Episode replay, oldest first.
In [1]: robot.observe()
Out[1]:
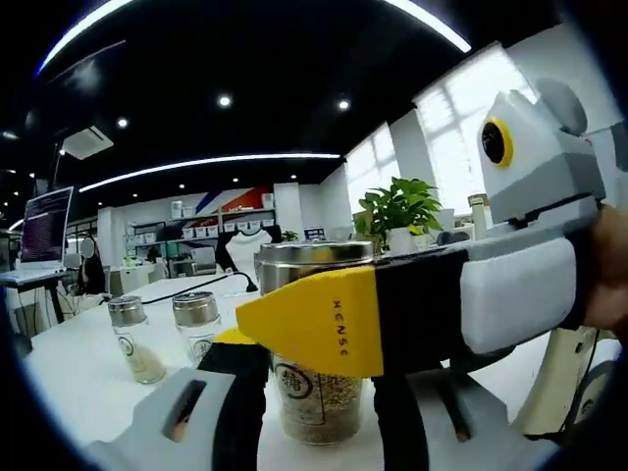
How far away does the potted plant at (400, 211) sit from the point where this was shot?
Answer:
about 82 centimeters
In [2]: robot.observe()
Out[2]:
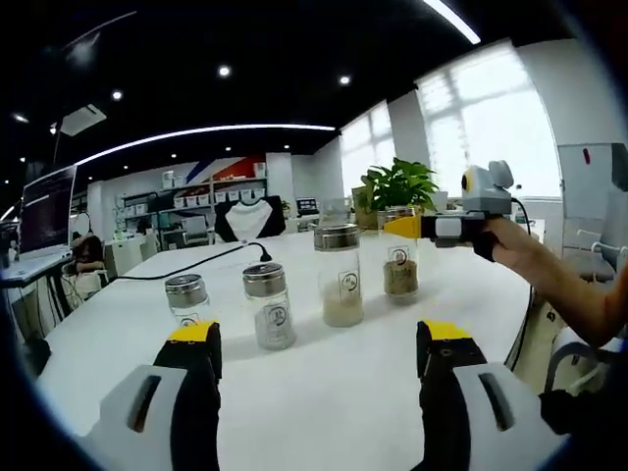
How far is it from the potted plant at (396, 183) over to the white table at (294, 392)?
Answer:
about 90 centimeters
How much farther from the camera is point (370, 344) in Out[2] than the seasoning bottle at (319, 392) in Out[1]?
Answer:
12 centimeters
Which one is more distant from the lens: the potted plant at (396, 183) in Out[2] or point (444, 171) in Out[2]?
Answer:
point (444, 171) in Out[2]
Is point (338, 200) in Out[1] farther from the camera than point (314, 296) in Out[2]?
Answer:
yes
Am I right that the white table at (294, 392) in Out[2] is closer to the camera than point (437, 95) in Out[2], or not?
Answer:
yes
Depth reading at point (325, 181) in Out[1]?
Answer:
about 562 centimeters
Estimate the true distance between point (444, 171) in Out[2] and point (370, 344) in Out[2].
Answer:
about 266 centimeters
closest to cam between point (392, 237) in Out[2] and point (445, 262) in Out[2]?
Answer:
point (392, 237) in Out[2]
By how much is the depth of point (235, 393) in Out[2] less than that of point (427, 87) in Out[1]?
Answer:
188 centimeters
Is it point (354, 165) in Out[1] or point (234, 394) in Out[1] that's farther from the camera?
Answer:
point (354, 165) in Out[1]
